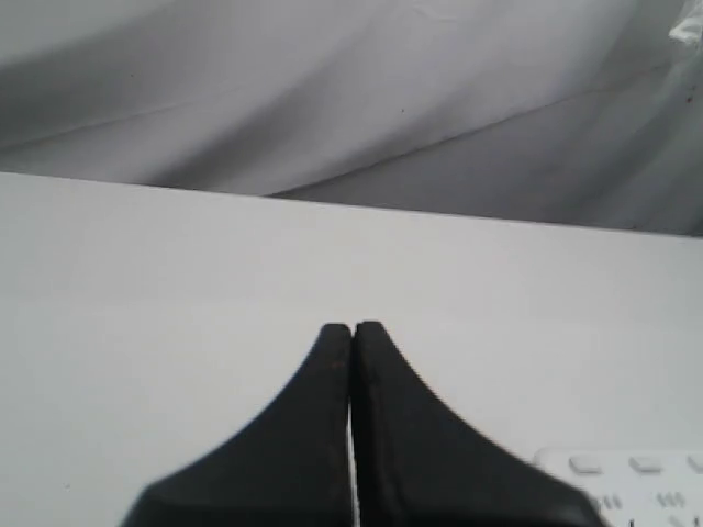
Prompt: Is the gripper currently to the right of the power strip at 633,483, so that it must move left? Reply YES or NO.
Response: NO.

Prompt: For alignment with the power strip at 633,483, how much vertical motion in the tool frame does the gripper need? Reply in plain English.
Response: It's 0.169 m down.

Prompt: tcp to the power strip at 633,483 along the approach axis, how far
Reply in plain English.
Response: 0.143 m from the fingertips.

